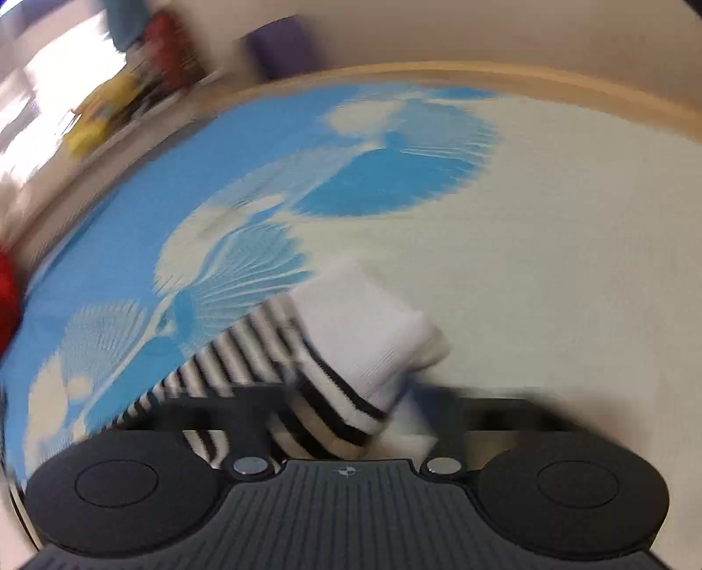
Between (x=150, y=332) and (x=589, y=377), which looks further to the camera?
(x=150, y=332)

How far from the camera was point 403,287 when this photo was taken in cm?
21.9

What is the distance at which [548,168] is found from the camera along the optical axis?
0.257m

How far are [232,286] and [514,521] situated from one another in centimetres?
27.8

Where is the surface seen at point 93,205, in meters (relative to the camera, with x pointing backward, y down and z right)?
(-0.825, -0.292, -0.832)

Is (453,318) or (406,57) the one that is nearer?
(453,318)

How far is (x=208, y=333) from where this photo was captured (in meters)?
0.253

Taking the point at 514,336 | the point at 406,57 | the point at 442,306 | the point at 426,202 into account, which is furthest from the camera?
the point at 406,57

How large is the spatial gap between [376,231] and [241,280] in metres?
0.125

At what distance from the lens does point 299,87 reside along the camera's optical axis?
68.0 cm

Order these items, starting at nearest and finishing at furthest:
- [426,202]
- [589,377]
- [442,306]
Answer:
[589,377]
[442,306]
[426,202]

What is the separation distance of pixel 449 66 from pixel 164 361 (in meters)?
0.595

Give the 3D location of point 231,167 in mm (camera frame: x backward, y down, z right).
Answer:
(-498, -210, -190)

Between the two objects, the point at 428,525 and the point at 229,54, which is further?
the point at 229,54

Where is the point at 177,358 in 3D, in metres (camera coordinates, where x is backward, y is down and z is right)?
(-0.245, 0.053, -0.139)

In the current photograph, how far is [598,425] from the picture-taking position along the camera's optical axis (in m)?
0.117

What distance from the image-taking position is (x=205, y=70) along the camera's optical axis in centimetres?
96.4

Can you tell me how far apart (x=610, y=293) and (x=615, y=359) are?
4.8 centimetres

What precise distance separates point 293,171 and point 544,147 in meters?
0.304

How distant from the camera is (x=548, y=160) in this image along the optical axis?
0.264m

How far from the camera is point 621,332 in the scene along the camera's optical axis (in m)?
0.141

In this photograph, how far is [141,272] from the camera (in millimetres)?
375

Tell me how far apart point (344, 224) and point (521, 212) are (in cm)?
15.2
